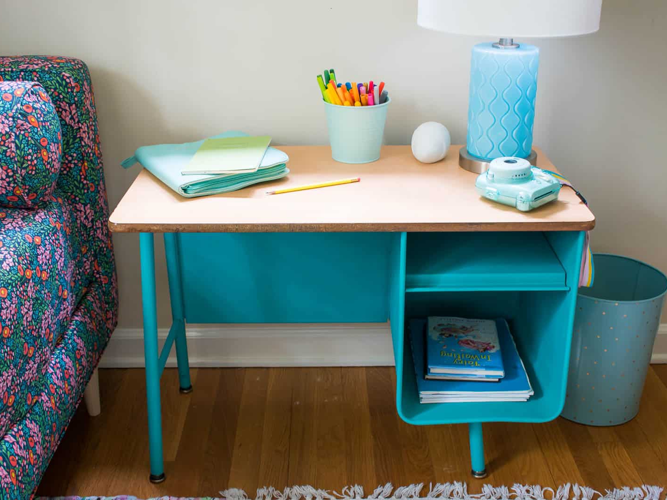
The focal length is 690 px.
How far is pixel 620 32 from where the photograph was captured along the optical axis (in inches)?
62.3

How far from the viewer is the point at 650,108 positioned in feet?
5.44

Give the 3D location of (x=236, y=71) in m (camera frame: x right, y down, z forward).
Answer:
(-0.23, -0.42, 1.62)

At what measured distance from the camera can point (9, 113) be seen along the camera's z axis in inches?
50.0

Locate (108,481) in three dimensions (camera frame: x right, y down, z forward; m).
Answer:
(-0.50, 0.51, 1.52)

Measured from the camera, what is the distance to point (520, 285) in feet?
4.32

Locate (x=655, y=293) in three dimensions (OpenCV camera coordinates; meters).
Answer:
(0.80, 0.11, 1.70)

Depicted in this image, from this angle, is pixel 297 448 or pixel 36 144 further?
pixel 297 448

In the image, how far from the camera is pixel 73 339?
1428mm

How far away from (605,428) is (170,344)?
1077mm

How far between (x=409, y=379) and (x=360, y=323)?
0.38 meters

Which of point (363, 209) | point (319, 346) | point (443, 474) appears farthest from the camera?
point (319, 346)

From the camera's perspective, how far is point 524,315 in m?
1.65

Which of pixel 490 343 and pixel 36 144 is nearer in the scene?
pixel 36 144

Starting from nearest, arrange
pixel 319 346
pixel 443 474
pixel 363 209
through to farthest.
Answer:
pixel 363 209
pixel 443 474
pixel 319 346

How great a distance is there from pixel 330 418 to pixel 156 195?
730mm

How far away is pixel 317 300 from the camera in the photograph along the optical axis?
172 centimetres

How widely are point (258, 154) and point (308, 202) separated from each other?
0.18 metres

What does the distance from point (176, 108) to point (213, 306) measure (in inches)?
19.3

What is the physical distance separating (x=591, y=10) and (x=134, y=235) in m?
1.19

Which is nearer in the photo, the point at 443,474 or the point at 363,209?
the point at 363,209

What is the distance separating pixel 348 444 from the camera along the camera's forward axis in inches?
63.9

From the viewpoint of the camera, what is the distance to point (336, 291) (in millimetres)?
1709
